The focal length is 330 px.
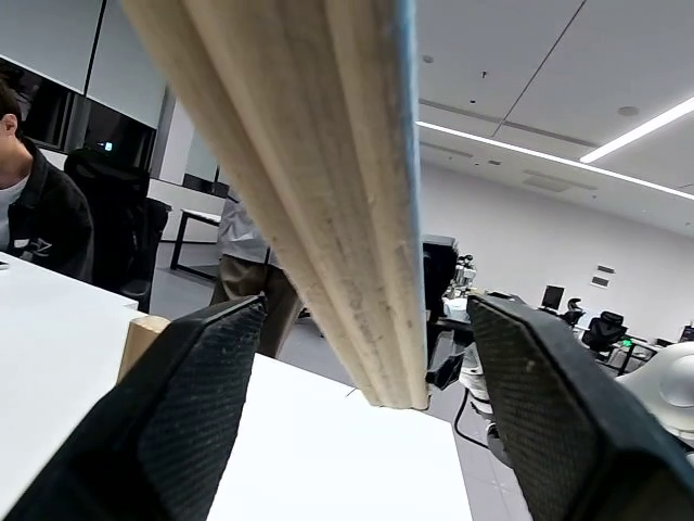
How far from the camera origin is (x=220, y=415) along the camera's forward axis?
0.241 ft

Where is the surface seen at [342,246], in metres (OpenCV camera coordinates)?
(-0.004, -0.009, 0.089)

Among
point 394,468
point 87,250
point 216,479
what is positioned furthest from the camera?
point 87,250

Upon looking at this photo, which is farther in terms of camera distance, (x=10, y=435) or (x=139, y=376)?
(x=10, y=435)

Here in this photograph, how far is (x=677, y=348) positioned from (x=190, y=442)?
0.33 meters

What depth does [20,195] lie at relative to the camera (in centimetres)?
93.2

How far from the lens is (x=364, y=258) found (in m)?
0.09

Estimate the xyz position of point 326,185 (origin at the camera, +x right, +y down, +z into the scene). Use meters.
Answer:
(-0.007, -0.022, 0.076)

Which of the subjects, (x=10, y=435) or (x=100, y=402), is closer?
(x=100, y=402)

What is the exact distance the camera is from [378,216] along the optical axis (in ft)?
0.26

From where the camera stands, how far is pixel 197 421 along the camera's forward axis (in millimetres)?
64

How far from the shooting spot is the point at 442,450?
0.57 meters

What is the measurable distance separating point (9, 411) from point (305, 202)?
0.52 meters

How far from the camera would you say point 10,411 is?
14.88 inches

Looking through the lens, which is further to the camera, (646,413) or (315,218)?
(315,218)

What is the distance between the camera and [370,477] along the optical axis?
1.513ft

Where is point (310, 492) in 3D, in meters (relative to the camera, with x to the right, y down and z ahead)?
(-0.057, 0.256, 0.401)

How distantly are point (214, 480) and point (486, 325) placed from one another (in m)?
0.07

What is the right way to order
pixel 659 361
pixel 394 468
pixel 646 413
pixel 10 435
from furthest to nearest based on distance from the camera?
pixel 394 468 > pixel 10 435 > pixel 659 361 > pixel 646 413

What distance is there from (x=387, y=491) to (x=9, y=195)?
1242 mm

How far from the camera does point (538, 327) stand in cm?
6.7

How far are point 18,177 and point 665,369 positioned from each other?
1.41 m

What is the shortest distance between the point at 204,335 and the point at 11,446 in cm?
45.7
